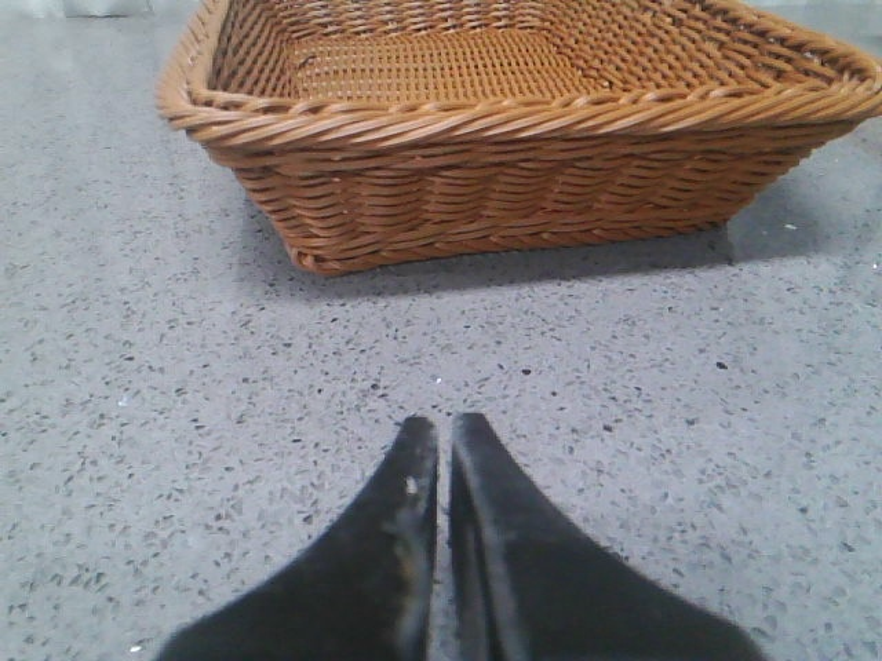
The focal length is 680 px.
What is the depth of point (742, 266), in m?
0.254
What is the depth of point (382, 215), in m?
0.219
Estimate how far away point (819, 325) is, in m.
0.225
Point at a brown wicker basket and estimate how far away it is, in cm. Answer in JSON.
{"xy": [396, 130], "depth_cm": 18.3}
